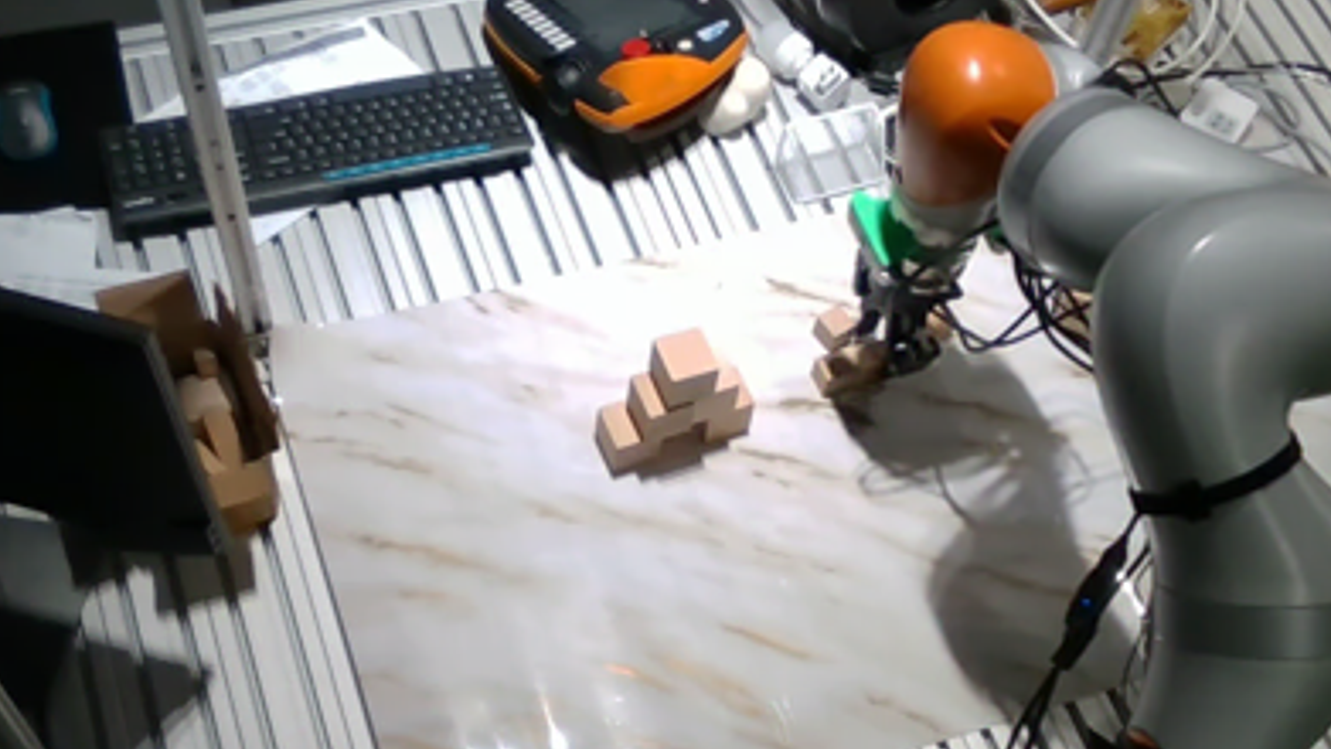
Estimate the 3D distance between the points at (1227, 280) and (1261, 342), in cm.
4.1
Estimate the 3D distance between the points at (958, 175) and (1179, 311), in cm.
40.0
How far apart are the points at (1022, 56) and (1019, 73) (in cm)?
2.1
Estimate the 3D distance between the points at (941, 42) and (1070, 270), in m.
0.249
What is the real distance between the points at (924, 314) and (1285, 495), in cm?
61.2
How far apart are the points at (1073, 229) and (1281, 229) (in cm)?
18.5
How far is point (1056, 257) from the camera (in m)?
1.083
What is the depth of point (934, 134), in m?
1.224
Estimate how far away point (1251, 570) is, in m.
0.929
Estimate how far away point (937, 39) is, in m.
1.217
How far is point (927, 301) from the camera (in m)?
1.460
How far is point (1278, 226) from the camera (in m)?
0.894
